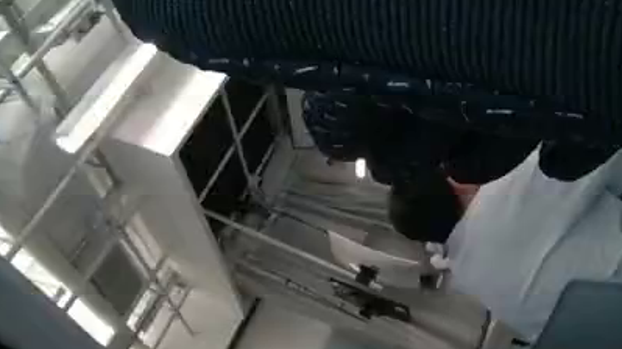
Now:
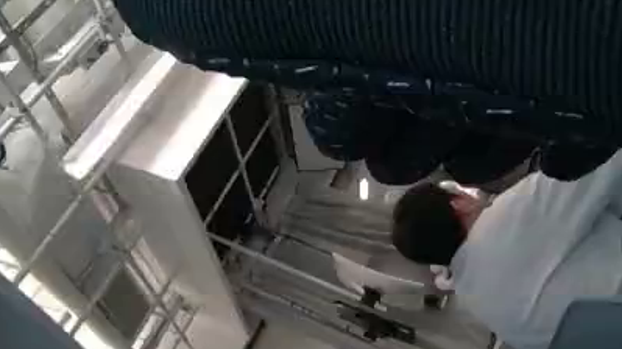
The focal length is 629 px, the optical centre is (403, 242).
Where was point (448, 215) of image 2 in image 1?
[446, 192]
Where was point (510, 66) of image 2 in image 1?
on the gripper
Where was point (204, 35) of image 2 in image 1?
on the gripper
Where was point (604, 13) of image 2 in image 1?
on the gripper
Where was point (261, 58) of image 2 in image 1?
on the gripper
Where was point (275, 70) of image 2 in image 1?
on the gripper
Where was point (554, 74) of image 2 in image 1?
on the gripper
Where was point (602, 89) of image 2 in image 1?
on the gripper
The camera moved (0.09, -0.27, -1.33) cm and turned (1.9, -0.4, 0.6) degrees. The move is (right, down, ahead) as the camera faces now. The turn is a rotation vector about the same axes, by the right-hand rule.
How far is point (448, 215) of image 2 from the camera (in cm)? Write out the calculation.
Same point in image 1: (446, 192)
Lens distortion: small
Without the rotation = (446, 192) rotated by (-1.9, 0.4, -0.6) degrees = (450, 212)
Disparity in y = 212 - 215 = -3 px, too small to triangulate
Estimated depth ~ 132.5 cm
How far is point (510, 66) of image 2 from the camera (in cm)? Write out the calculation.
Same point in image 1: it moves with the camera, so can't triangulate
Estimated depth ~ 7.3 cm
